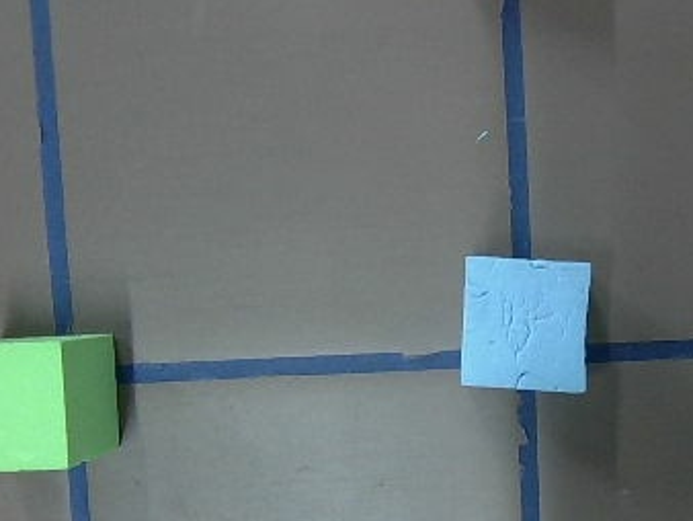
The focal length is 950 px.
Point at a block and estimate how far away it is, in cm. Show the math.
Pixel: (21, 403)
Endpoints: (22, 338), (31, 469)
Apparent span = √((31 − 22)² + (469 − 338)²) = 131 px
Physical span ≈ 6.3 cm
Distance = focal length × physical span ÷ apparent span = 950 × 6.3 ÷ 131 = 45.7 cm
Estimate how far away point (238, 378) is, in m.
0.50
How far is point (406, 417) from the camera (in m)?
0.50
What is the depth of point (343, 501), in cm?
50.6
